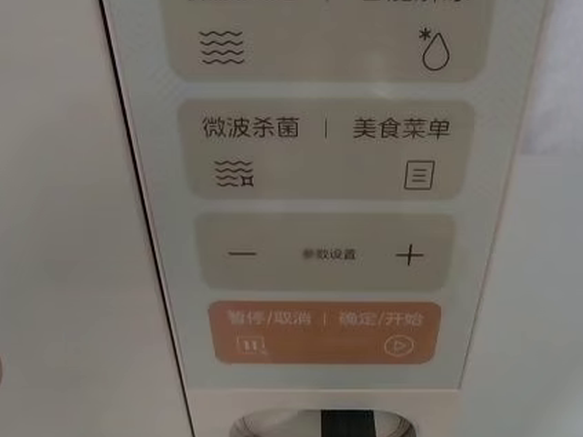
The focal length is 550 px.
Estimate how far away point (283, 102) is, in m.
0.105
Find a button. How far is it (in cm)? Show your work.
Location: (251, 251)
Edges: (199, 252), (451, 252)
Span in pixels = 451 - 199 = 252 px
Physical span ≈ 5.9 cm
Depth = focal length · physical span / span in pixels = 550 · 5.9 / 252 = 12.9 cm
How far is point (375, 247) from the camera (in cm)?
12.5
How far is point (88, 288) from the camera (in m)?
0.134
